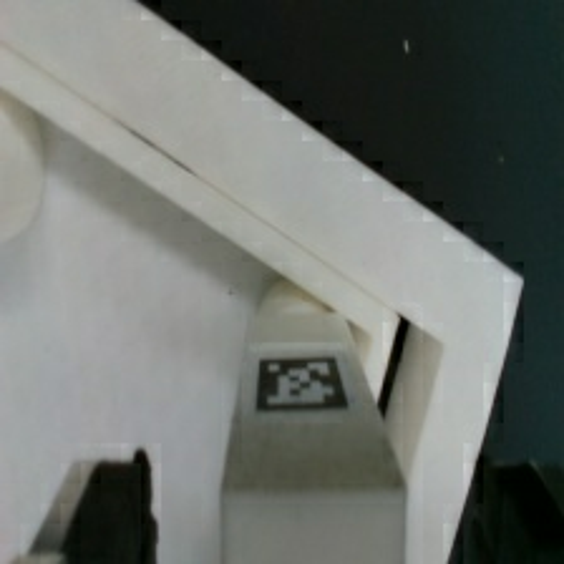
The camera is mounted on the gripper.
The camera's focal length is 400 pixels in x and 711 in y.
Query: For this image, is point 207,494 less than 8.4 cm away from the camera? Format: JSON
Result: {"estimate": false}
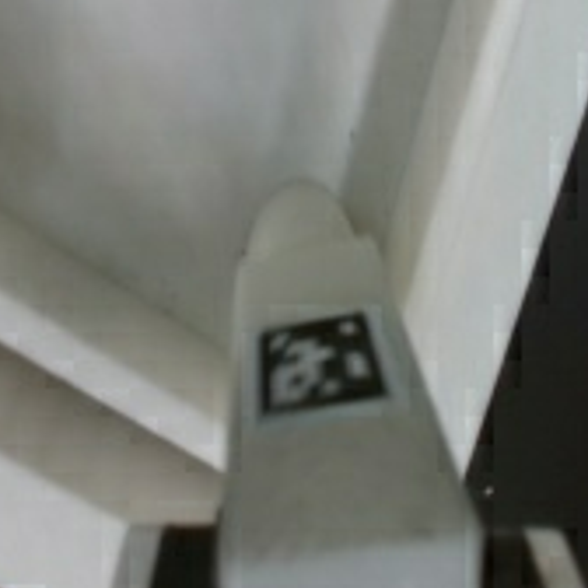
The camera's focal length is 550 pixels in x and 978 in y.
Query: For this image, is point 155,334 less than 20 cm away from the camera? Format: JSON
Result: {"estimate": true}
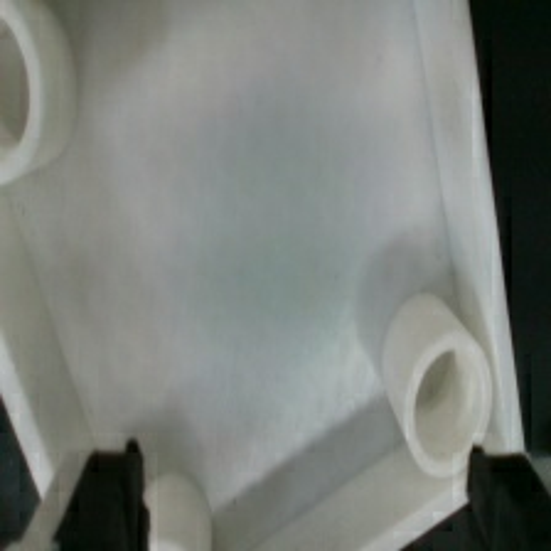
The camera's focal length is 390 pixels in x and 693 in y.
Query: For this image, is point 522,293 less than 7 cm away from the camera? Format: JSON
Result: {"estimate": false}
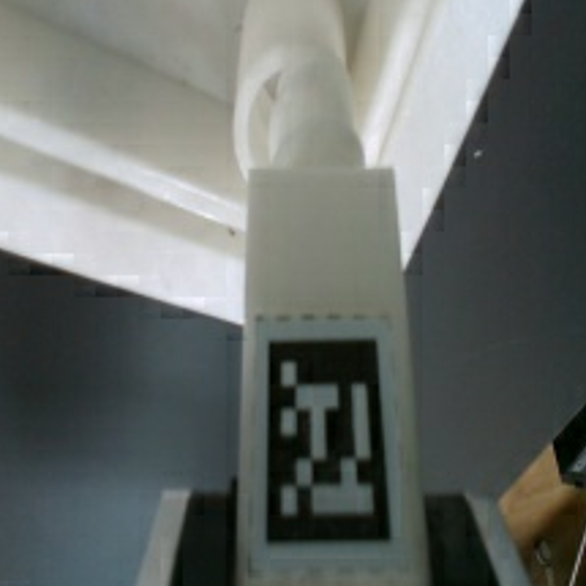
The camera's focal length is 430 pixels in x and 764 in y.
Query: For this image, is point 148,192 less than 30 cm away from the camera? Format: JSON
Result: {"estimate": true}
